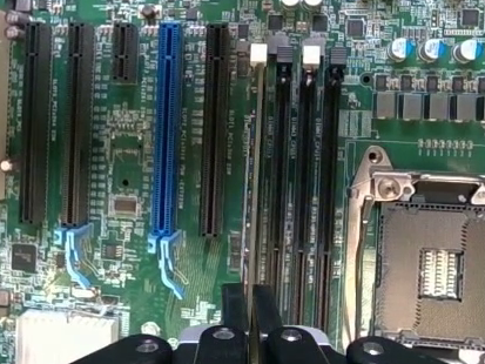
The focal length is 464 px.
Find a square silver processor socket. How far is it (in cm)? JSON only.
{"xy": [445, 273], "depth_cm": 19.0}
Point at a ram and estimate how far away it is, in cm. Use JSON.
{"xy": [249, 190], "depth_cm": 20.0}
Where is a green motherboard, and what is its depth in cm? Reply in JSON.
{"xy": [130, 153], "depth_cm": 20.8}
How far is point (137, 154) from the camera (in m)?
0.208
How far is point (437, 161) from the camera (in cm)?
19.1
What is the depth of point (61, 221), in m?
0.201
